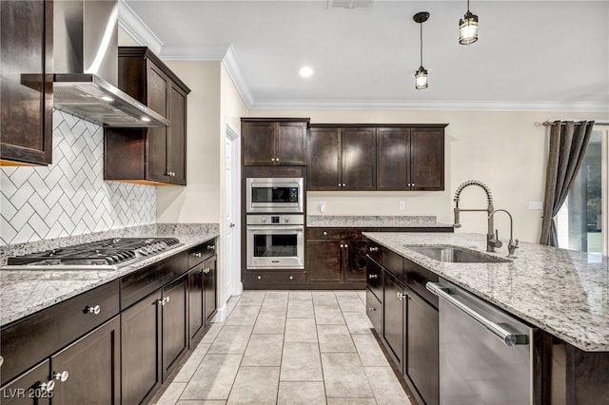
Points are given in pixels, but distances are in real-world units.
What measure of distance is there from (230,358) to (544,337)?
2.25 meters

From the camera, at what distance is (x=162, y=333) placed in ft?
6.50

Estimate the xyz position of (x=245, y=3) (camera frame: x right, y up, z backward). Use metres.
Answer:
(-0.47, 1.59, -2.56)

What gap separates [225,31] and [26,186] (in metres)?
2.07

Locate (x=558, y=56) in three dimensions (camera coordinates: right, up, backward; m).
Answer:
(2.76, 1.59, -3.50)

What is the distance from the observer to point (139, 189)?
3.03m

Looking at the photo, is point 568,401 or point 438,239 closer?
point 568,401

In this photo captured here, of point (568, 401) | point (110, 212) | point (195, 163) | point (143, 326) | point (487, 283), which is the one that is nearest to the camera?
point (568, 401)

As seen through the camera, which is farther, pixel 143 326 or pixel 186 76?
pixel 186 76

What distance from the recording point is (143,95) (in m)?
2.48

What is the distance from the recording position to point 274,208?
4461 mm

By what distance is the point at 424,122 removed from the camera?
504 centimetres

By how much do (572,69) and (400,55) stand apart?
2.20m

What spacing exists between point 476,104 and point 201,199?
4355mm

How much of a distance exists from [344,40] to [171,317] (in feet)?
9.27

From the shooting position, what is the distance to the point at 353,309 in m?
3.75

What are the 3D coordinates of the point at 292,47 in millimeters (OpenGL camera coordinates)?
(-120, 1571, -3250)

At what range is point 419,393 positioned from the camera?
5.73 feet

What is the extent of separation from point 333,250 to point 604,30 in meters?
3.65

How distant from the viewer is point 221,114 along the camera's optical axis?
3352 mm

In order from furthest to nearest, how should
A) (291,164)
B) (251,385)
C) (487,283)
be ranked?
1. (291,164)
2. (251,385)
3. (487,283)

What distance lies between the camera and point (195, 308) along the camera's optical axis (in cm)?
261
